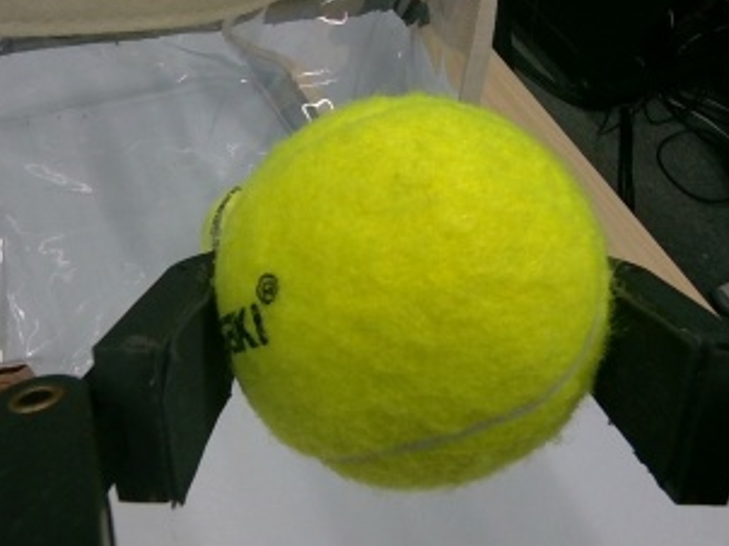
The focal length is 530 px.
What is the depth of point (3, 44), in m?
0.362
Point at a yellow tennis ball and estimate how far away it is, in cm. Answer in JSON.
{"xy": [411, 269], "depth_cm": 6.7}
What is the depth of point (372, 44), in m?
0.449
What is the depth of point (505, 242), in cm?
6.7
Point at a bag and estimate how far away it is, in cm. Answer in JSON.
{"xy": [73, 97], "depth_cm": 35.4}
